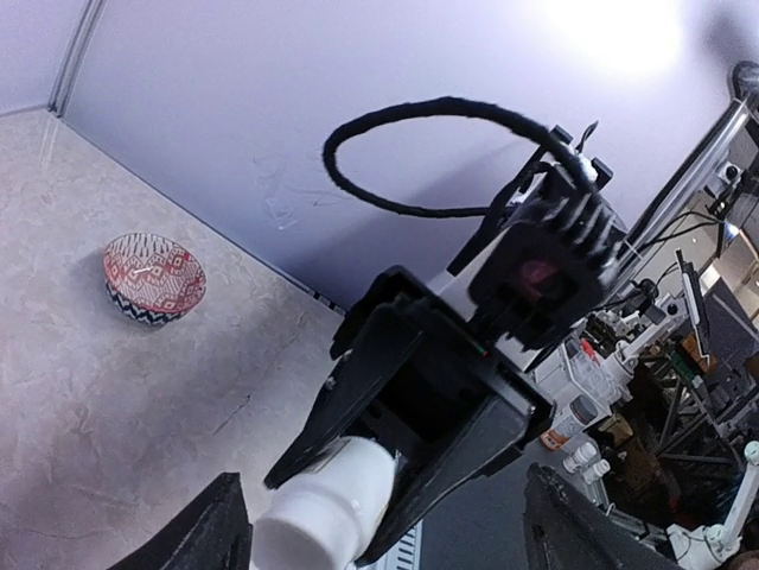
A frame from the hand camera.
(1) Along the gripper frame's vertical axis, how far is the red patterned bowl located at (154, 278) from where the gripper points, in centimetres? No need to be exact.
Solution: Down: 10 cm.
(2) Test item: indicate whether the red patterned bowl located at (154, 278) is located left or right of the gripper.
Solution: Left.
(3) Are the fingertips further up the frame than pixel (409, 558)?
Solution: Yes.
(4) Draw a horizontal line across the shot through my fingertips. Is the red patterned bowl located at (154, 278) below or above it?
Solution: Above.
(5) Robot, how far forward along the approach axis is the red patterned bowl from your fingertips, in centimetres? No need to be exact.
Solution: 33 cm.
